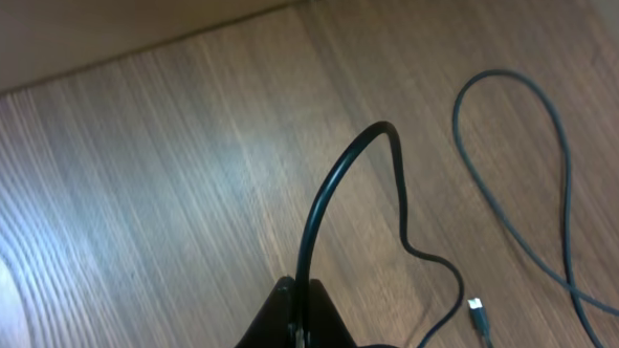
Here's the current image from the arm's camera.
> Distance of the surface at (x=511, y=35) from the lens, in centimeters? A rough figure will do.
32 centimeters.
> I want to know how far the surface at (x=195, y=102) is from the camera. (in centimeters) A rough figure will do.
27 centimeters.
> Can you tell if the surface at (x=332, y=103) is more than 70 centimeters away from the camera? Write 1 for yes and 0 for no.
0
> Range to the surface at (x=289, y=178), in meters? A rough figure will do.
0.27 meters.
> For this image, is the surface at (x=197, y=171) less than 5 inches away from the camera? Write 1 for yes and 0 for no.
0
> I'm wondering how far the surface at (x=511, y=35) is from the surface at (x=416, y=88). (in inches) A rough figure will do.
5 inches.
